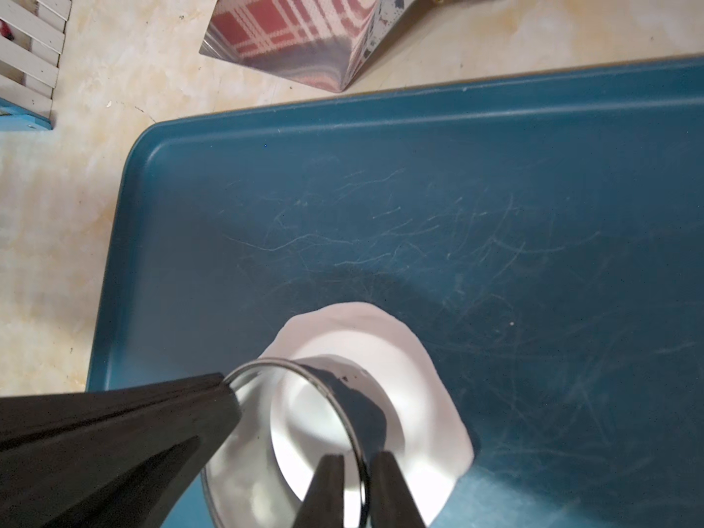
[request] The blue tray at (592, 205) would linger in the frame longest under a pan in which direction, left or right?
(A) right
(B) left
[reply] A
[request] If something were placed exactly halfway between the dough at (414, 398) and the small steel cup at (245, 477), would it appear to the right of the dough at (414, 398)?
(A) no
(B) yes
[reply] A
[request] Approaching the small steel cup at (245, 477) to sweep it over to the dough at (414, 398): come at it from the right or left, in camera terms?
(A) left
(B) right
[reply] A
